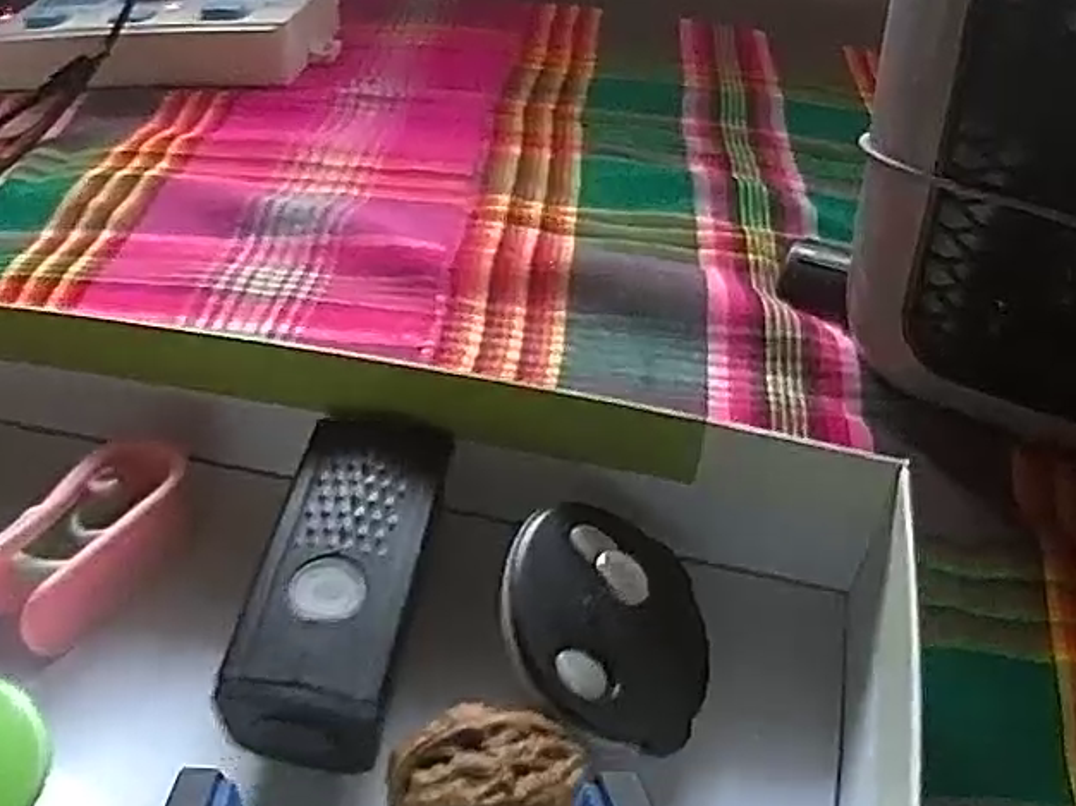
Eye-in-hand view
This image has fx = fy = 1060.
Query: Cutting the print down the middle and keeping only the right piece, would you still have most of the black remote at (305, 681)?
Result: no
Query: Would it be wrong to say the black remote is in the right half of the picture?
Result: yes
